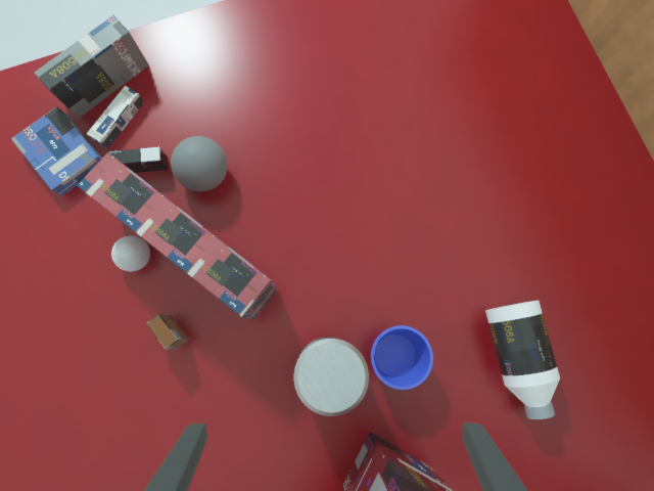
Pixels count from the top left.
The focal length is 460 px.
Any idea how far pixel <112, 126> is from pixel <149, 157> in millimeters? 70 millimeters
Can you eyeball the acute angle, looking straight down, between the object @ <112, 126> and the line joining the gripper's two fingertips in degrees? 57°
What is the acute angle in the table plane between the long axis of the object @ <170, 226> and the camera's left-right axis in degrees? 38°
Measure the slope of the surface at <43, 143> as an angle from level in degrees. 0°
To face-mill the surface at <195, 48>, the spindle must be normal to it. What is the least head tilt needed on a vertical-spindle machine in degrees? 0°
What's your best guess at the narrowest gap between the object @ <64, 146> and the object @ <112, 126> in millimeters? 7 millimeters
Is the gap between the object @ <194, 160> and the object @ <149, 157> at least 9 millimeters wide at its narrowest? yes
